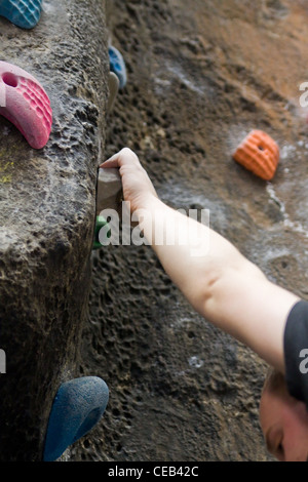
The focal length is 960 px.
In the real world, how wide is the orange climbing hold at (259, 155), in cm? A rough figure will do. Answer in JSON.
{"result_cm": 10}
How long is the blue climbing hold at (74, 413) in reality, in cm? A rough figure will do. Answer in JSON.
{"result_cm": 16}
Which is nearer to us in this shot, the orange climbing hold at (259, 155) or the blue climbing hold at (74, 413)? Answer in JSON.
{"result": "blue climbing hold"}
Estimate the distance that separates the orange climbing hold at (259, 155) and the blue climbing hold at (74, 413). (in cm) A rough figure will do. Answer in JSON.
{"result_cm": 104}
